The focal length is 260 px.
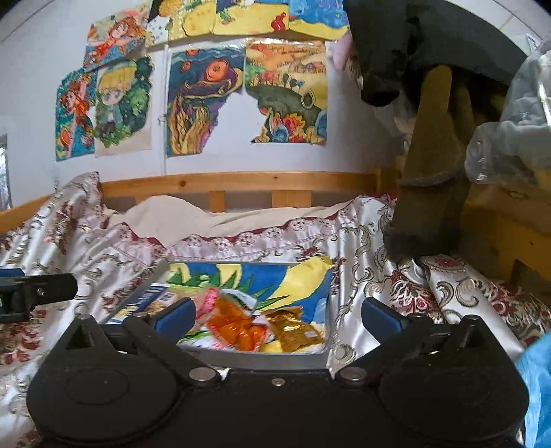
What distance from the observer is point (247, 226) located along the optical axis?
0.687 meters

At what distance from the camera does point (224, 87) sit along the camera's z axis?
705 mm

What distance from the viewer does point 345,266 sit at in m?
0.483

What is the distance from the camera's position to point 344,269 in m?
0.471

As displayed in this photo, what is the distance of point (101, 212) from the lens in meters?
0.651

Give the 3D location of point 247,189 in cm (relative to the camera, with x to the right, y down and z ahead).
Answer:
(-9.2, -14.5, 75.3)

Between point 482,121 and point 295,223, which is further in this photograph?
point 295,223

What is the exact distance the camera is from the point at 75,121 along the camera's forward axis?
0.697 meters

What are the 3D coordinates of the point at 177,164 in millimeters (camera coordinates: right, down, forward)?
(-333, -241, 781)

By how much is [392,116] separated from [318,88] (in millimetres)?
302

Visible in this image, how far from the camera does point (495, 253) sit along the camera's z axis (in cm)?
32.2

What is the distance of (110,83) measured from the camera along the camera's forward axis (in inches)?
26.11

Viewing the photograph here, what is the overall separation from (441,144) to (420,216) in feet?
0.413

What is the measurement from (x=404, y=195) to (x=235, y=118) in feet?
1.899

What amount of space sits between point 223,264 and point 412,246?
37.4 cm

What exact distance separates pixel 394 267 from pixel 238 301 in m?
0.271

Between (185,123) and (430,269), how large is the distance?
0.787 m

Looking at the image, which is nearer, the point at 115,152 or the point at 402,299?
the point at 402,299

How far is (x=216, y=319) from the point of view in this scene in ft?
1.060

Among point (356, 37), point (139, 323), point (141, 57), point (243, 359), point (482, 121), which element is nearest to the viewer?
point (139, 323)

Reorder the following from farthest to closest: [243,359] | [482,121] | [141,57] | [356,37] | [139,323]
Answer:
[141,57]
[356,37]
[482,121]
[243,359]
[139,323]

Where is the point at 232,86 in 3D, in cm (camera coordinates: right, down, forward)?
(-14.5, -47.8, 70.6)

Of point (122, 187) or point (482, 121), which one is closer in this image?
point (482, 121)
